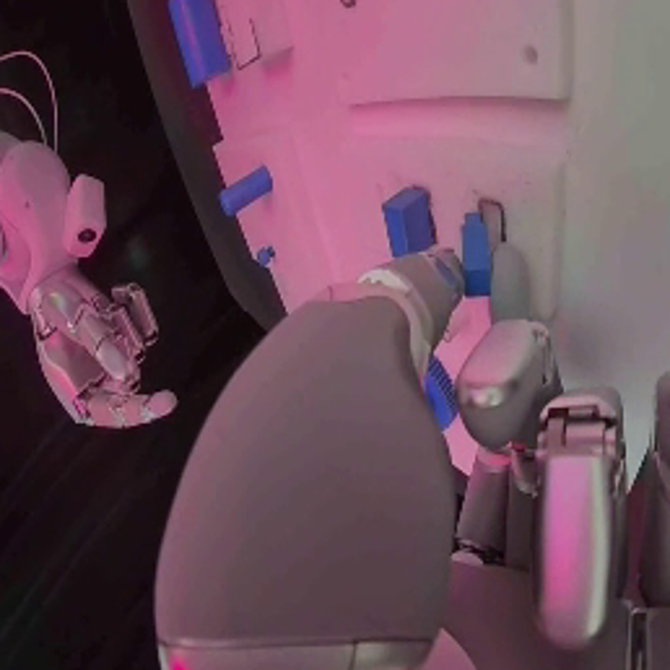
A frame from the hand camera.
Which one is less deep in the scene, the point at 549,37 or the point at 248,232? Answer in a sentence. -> That's the point at 549,37.
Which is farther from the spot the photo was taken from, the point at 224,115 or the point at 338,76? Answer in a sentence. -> That would be the point at 224,115.
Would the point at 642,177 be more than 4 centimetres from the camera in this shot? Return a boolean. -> true
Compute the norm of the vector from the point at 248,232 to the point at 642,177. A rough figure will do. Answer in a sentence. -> It's about 34 centimetres.
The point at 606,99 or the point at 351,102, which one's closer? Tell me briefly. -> The point at 606,99, I think.
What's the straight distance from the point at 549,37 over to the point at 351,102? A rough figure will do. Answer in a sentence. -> That's roughly 10 centimetres.
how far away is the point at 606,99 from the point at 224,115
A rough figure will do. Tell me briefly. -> 31 centimetres
